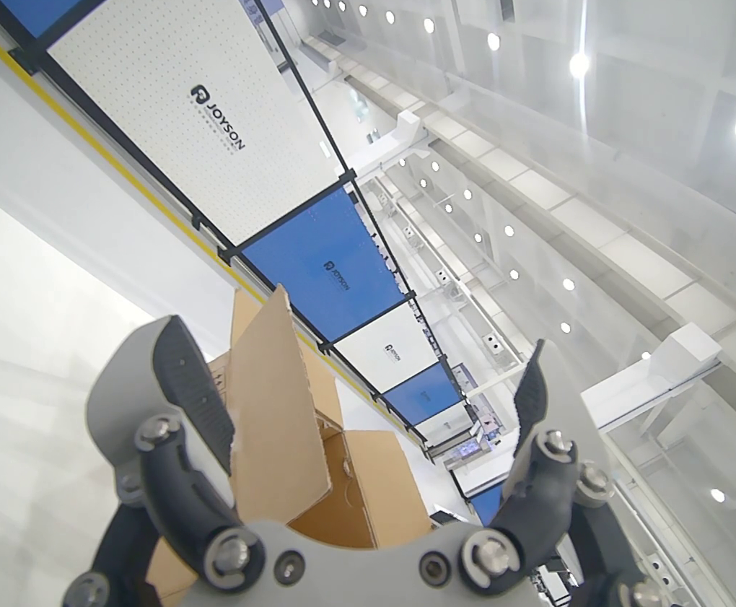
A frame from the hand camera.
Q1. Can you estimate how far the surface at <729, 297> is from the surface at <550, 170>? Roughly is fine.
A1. roughly 4.7 m

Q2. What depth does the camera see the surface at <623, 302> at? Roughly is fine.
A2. roughly 7.5 m

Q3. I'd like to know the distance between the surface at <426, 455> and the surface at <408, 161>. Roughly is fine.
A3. roughly 8.2 m

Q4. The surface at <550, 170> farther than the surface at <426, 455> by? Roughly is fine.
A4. roughly 2.5 m

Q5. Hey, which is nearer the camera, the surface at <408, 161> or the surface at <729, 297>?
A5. the surface at <729, 297>

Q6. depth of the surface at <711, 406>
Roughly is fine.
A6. roughly 6.7 m

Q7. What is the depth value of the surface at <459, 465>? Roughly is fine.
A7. roughly 7.1 m

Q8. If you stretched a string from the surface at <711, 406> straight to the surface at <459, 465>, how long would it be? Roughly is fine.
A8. roughly 5.4 m

